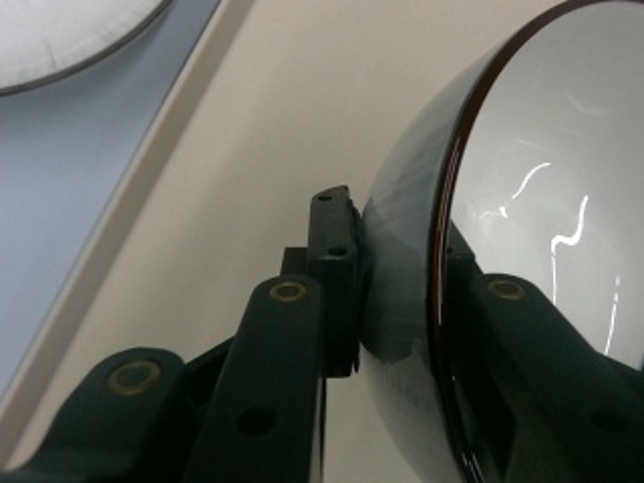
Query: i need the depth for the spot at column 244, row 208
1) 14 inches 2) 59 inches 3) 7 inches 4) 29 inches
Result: 3
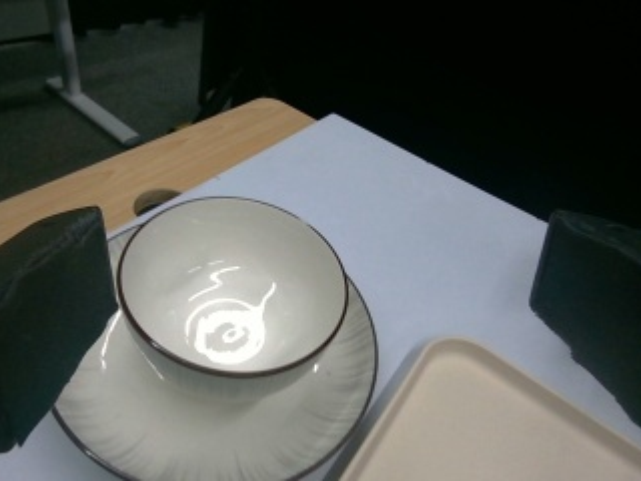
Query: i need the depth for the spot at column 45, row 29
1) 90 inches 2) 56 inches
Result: 2
